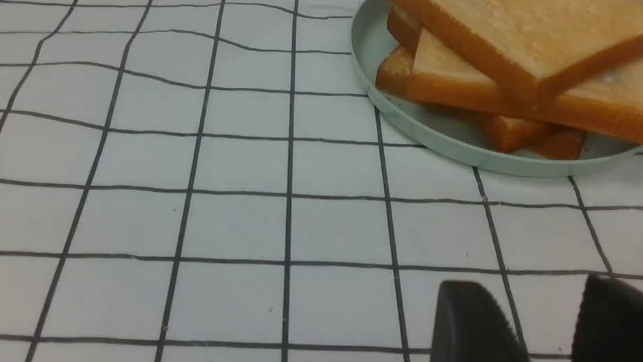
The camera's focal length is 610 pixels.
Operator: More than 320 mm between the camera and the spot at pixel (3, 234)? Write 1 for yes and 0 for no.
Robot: 0
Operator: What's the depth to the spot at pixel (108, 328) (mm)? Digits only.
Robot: 234
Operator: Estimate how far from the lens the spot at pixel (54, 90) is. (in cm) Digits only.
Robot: 32.2
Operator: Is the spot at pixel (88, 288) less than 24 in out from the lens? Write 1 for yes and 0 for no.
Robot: 1
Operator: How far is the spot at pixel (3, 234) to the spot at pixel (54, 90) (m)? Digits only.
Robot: 0.096
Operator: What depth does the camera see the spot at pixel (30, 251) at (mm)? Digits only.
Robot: 254
